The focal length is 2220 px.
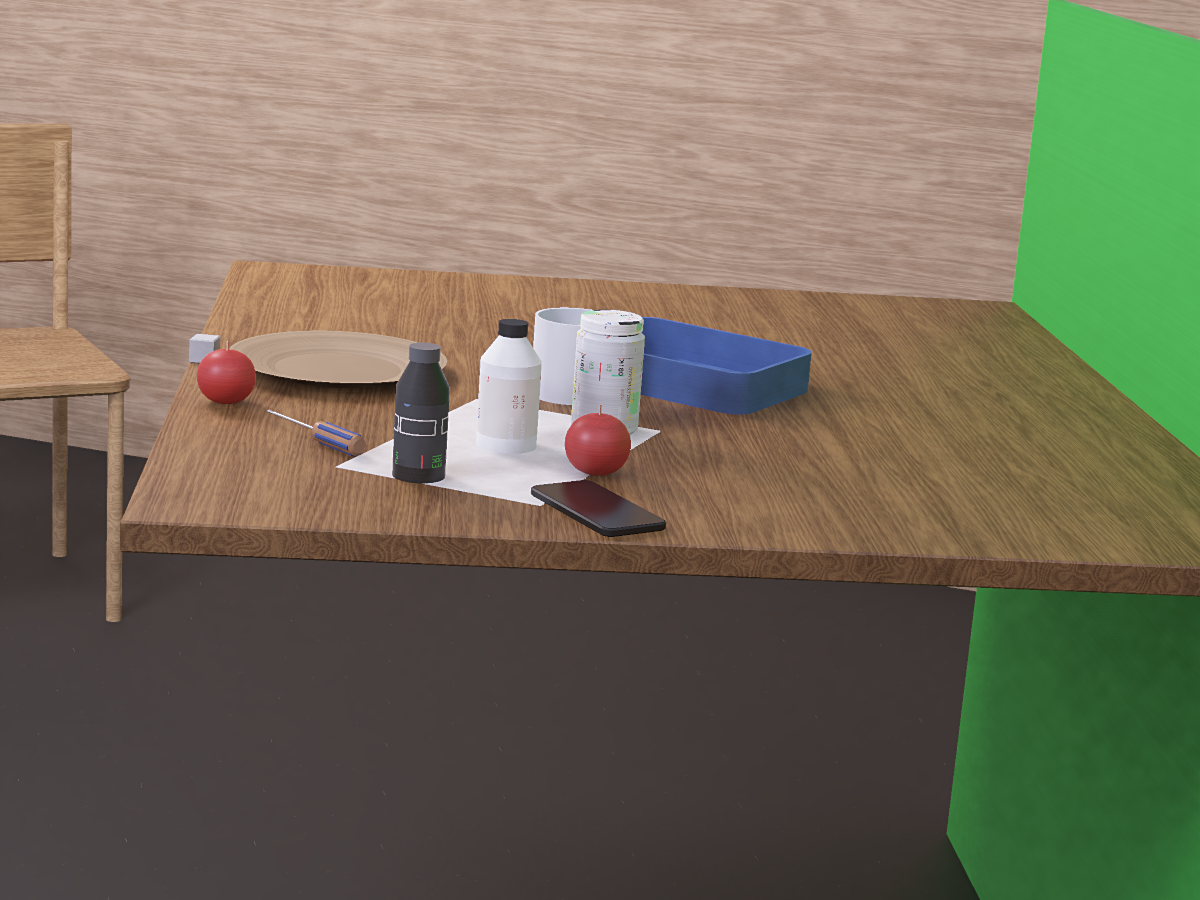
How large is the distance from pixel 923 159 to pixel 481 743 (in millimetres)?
1536

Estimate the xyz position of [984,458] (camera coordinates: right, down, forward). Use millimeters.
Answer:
(408, 9, 2355)

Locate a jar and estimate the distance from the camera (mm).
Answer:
(609, 366), 2299 mm

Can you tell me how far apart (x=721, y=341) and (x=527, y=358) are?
1.563 ft

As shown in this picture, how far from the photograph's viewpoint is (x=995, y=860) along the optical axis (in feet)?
10.334

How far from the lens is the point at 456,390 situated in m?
2.477

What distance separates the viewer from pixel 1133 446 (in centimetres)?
244.7

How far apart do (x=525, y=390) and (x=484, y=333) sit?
540 mm

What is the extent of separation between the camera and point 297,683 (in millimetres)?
3831

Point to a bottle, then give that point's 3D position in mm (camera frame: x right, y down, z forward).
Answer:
(421, 418), at (-169, -30, 2105)

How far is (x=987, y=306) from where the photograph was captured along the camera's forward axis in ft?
10.314

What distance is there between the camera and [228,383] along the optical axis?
2323 millimetres

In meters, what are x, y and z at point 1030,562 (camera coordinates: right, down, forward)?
(0.394, 0.103, 2.028)

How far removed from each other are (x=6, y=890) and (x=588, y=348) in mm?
1302

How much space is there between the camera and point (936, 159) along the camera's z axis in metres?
4.373

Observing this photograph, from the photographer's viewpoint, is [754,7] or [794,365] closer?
[794,365]

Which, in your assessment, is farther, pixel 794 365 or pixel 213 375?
pixel 794 365

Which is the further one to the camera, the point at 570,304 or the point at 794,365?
the point at 570,304

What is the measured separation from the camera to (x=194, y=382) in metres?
2.431
